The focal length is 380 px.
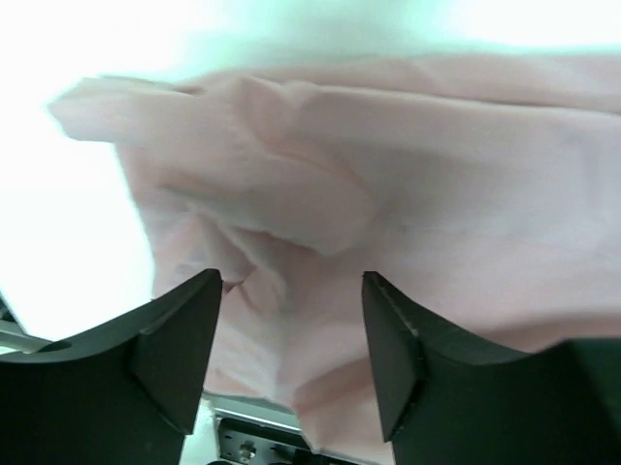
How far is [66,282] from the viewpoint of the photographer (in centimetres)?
23.6

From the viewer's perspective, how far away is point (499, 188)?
0.127m

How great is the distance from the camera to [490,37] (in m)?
0.109

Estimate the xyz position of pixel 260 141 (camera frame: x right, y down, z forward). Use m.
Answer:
(-0.014, -0.031, 0.126)

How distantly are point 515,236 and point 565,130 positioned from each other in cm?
4.3

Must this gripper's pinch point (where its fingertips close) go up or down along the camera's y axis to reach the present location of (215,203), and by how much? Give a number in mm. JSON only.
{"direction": "up", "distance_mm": 29}

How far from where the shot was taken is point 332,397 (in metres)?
0.209

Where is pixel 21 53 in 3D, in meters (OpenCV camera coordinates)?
(-0.106, -0.069, 0.142)

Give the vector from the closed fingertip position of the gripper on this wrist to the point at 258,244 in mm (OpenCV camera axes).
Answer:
(-13, -13, 4)

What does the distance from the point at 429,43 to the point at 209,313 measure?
113 mm

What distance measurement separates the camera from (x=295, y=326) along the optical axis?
18.0 cm

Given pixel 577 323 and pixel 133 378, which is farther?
pixel 577 323

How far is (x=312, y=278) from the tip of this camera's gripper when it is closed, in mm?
20

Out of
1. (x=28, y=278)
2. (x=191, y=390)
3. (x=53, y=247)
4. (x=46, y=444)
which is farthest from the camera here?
(x=28, y=278)

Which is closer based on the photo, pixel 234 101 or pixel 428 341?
pixel 428 341

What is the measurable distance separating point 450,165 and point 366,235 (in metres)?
0.042

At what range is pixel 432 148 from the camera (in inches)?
4.76

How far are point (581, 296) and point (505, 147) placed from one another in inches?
3.31

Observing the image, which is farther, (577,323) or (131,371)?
(577,323)

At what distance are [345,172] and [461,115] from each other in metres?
0.040

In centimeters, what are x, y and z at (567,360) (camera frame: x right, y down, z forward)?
(2.6, 1.2, 3.7)

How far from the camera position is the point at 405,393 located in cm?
8.5

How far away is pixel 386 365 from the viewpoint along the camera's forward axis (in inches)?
4.13

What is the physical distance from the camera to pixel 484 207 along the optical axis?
0.437ft

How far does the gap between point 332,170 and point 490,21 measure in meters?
0.062

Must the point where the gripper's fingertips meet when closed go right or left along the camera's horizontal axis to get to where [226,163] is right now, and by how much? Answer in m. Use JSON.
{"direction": "left", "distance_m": 0.021}

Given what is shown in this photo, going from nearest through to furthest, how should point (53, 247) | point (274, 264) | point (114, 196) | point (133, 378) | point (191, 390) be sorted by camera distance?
point (133, 378) → point (191, 390) → point (274, 264) → point (114, 196) → point (53, 247)
